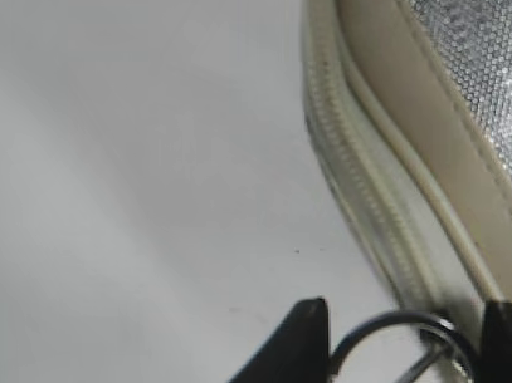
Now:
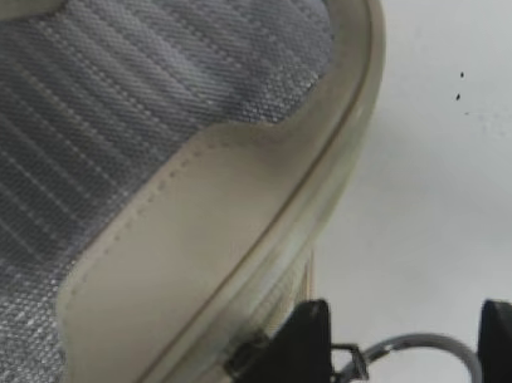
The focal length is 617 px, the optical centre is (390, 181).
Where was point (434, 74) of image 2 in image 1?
out of view
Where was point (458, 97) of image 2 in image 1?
out of view
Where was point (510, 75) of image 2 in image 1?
out of view
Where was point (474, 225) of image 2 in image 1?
out of view
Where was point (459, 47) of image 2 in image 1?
out of view
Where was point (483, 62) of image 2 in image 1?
out of view
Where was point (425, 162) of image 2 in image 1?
out of view
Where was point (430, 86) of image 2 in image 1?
out of view
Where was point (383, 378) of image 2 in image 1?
out of view
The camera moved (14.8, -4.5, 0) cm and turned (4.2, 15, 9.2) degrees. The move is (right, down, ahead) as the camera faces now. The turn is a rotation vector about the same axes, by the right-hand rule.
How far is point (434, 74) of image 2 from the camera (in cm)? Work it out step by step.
Match in image 1: out of view, so can't triangulate
Depth by eye ≈ 31.1 cm
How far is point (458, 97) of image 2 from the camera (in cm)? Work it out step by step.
Match in image 1: out of view, so can't triangulate
Depth by eye ≈ 31.4 cm
